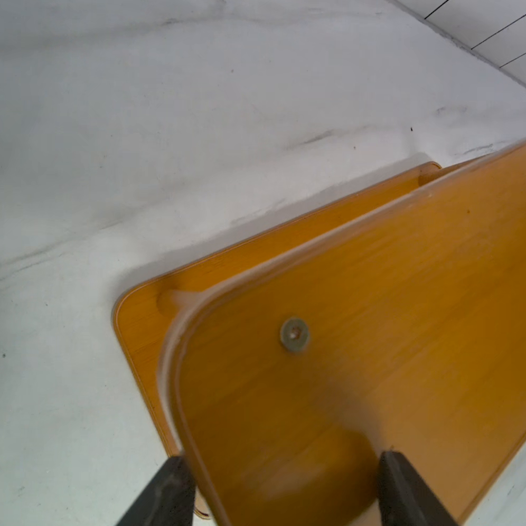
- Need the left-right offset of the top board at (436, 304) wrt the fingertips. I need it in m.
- My estimate is 0.049 metres to the right.
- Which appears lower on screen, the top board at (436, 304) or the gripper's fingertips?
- The gripper's fingertips are lower in the image.
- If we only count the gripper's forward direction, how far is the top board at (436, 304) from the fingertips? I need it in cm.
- Looks like 2.9 centimetres.
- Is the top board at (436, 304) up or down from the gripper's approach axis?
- It's up in the gripper's frame.
